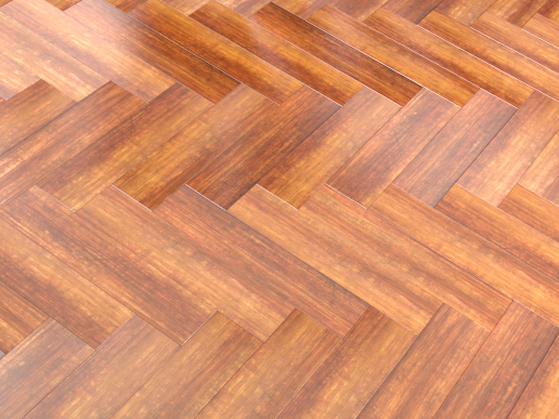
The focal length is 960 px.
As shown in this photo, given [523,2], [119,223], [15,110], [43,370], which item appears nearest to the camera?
[43,370]

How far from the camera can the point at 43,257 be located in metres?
2.24

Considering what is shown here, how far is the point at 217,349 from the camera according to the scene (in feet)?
7.08

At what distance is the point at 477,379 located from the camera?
2235 mm

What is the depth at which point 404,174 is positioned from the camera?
8.75ft

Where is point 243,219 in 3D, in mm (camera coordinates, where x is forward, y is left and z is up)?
(2441, 93, -25)

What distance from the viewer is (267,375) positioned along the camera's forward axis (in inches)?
84.0

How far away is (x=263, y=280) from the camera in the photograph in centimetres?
232

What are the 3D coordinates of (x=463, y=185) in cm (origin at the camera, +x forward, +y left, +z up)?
(268, -51, 7)

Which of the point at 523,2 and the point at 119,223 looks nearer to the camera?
the point at 119,223

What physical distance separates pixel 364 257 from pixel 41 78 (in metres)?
1.03

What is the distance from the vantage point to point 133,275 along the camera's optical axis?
225 cm

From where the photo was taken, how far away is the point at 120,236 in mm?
2324

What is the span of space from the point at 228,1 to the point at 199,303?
1215 mm

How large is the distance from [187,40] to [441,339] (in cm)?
121

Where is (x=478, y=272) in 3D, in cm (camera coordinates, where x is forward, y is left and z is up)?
(247, -51, -16)

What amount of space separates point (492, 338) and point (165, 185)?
90 cm

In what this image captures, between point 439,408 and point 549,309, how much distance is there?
46 cm

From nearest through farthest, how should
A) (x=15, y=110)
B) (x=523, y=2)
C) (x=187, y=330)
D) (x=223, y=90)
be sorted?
(x=187, y=330) → (x=15, y=110) → (x=223, y=90) → (x=523, y=2)

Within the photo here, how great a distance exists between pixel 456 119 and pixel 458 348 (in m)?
0.84

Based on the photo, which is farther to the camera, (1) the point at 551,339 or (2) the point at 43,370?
(1) the point at 551,339

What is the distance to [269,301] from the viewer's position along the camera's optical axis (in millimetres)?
2276

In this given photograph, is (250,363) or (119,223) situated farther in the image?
(119,223)
